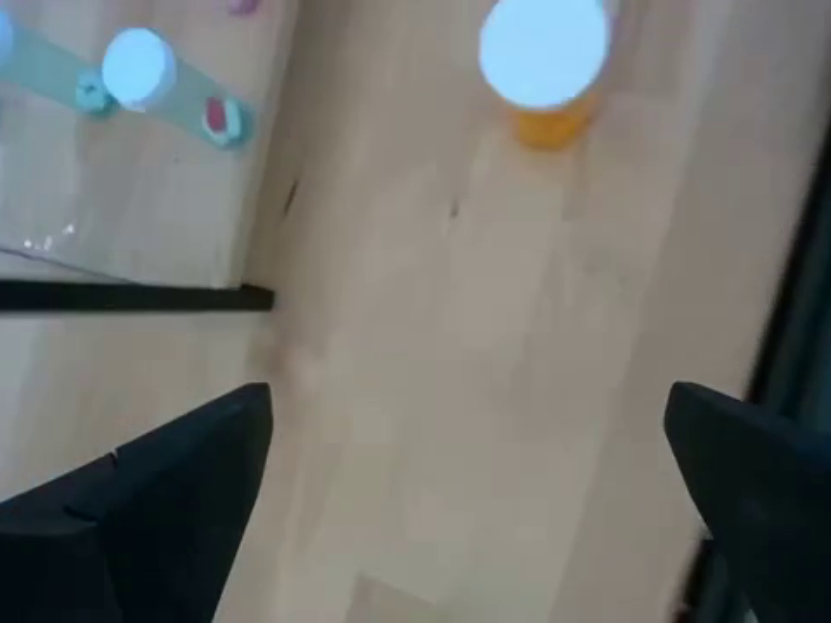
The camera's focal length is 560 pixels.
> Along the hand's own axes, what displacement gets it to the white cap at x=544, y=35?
1.4 inches to the right, 3.2 inches up and 4.9 inches forward
